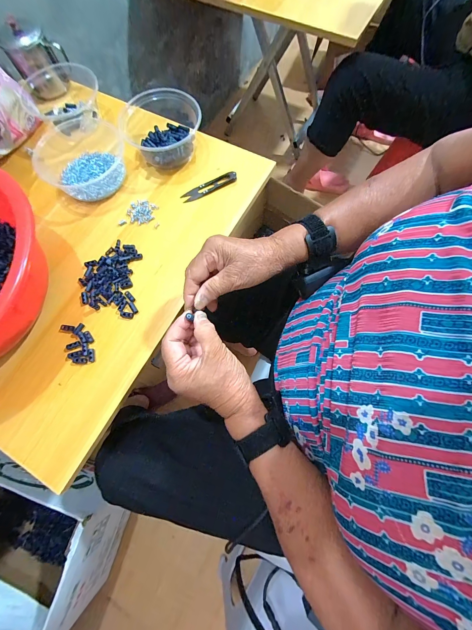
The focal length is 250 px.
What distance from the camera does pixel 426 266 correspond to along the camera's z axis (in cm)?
16.5

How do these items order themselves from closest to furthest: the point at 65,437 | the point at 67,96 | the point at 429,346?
the point at 429,346, the point at 65,437, the point at 67,96

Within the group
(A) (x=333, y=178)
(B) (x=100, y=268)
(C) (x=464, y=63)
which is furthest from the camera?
(A) (x=333, y=178)

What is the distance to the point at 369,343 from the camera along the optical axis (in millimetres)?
184

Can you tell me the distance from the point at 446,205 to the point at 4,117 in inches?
24.92

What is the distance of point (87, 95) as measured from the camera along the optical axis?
1.644ft

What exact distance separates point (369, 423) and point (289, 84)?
1497 mm

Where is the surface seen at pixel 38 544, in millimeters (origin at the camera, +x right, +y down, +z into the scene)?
(-568, 660, 724)

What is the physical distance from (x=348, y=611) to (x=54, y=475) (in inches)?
13.52

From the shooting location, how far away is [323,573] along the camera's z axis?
199 millimetres

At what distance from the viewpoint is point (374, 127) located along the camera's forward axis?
0.75 m

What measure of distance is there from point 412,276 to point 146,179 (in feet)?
1.49

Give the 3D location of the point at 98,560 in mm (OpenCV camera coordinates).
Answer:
(-326, 582, 596)

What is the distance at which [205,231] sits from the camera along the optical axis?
0.42 m

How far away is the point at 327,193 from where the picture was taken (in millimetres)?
1039

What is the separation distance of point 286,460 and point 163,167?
493mm

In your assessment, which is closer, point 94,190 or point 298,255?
point 298,255

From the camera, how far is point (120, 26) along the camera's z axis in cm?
67.0

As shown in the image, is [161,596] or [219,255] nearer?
[219,255]

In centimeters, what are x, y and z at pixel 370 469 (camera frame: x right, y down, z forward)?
(8.5, 9.8, 15.9)

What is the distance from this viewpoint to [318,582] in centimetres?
19.9

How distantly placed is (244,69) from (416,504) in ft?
5.36

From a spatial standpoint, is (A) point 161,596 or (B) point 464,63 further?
(A) point 161,596
